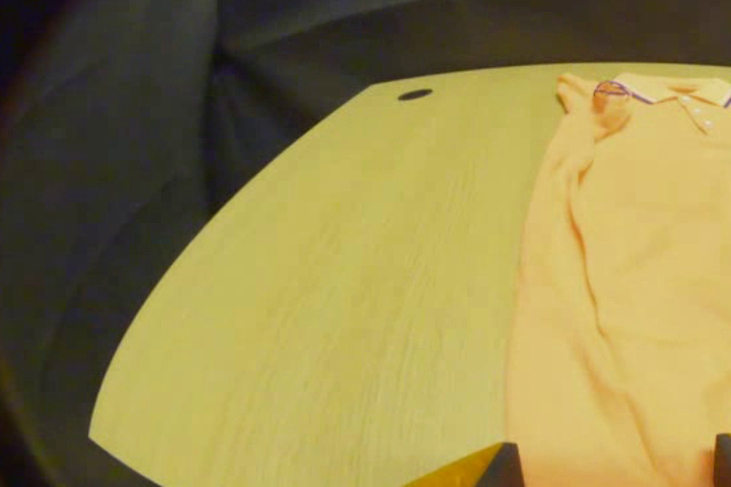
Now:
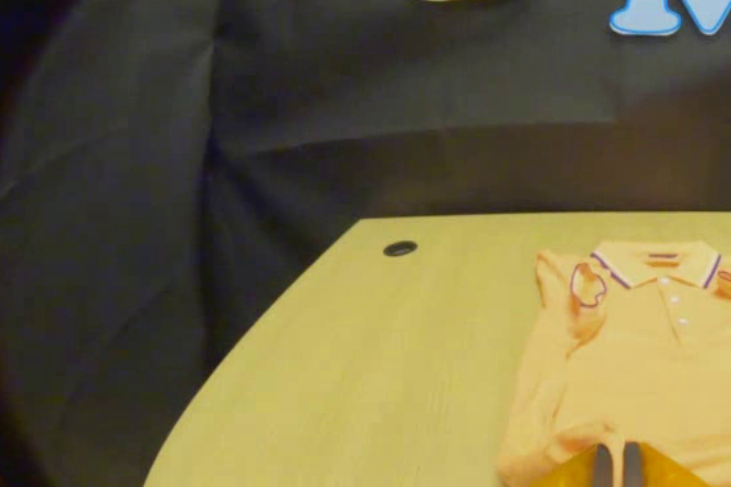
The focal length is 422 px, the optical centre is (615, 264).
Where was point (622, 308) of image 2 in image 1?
[645, 114]
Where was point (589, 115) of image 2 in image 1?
out of view
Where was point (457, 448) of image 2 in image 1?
[487, 221]
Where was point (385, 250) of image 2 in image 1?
[399, 97]
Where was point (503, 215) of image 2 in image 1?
[517, 73]
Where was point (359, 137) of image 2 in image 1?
[371, 13]
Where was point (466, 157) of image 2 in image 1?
[480, 20]
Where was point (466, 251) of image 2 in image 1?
[484, 95]
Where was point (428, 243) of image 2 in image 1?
[443, 88]
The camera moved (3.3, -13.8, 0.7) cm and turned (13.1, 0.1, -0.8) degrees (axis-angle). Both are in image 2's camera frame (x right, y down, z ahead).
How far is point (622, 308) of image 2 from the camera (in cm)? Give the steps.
Match in image 1: (645, 114)
Lens distortion: too large to triangulate
Estimated depth ≈ 50.2 cm
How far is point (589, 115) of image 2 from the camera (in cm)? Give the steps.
Match in image 1: out of view, so can't triangulate
Estimated depth ≈ 73.1 cm
